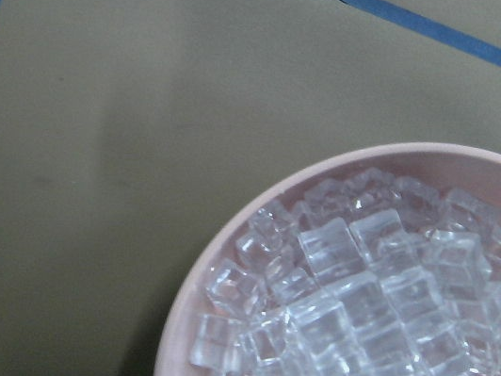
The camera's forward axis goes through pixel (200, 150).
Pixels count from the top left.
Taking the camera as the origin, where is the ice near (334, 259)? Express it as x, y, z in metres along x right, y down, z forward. (0.063, 0.052, 0.206)
